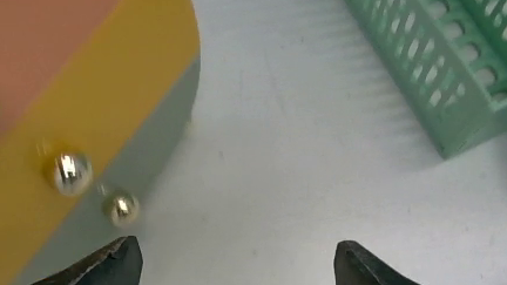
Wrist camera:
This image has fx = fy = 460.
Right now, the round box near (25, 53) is 11.2 cm from the gripper tips.
